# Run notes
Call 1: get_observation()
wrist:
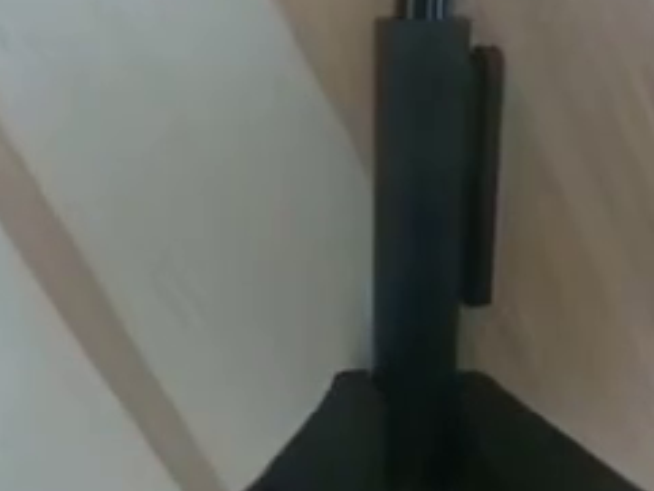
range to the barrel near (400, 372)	100 mm.
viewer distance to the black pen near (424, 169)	94 mm.
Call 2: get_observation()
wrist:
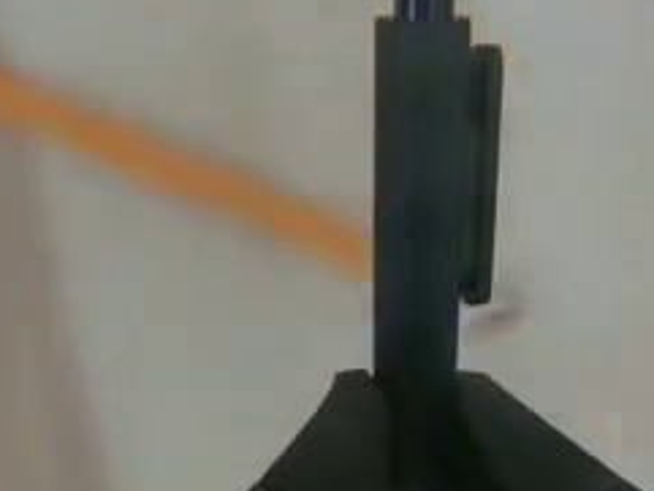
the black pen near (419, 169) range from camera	94 mm.
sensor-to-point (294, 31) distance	174 mm.
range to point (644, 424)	203 mm.
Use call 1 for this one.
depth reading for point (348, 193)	100 mm.
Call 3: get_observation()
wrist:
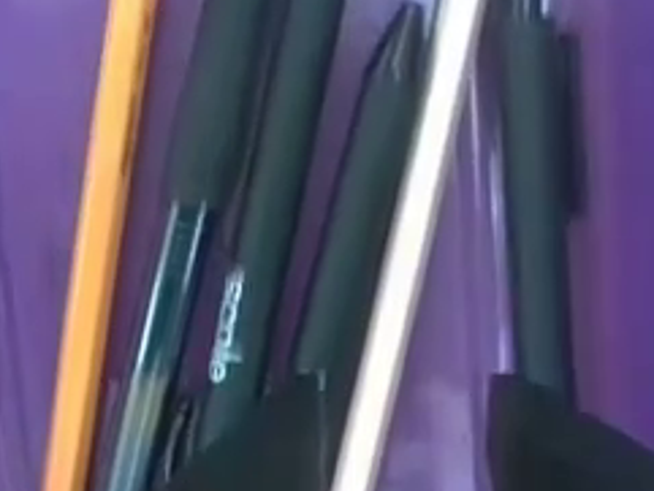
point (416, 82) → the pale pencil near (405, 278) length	32 mm.
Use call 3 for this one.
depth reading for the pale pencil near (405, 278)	146 mm.
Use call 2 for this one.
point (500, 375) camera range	199 mm.
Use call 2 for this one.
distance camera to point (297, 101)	179 mm.
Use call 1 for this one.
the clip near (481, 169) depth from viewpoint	96 mm.
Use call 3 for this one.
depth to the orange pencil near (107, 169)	146 mm.
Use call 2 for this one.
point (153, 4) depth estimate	172 mm.
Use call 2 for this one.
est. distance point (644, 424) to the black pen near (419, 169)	136 mm.
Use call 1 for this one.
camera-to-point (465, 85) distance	92 mm.
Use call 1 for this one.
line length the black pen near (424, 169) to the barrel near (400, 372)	24 mm.
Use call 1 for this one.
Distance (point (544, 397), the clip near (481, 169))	30 mm.
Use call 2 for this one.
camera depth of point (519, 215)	187 mm.
